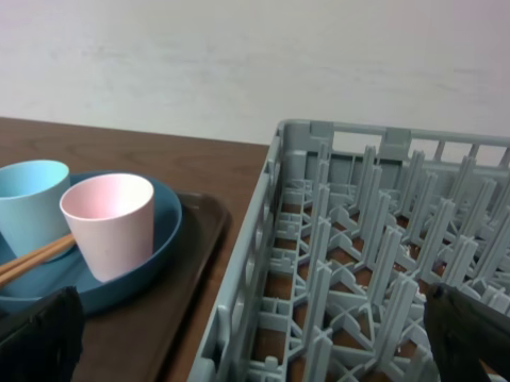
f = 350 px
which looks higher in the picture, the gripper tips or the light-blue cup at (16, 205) the light-blue cup at (16, 205)
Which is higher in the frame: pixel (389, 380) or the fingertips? the fingertips
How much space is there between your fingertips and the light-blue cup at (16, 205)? 273mm
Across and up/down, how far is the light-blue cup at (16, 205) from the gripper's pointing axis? 194mm left / 61mm down
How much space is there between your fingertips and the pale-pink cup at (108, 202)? 265mm
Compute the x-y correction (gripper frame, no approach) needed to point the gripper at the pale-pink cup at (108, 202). 131mm left / 75mm down
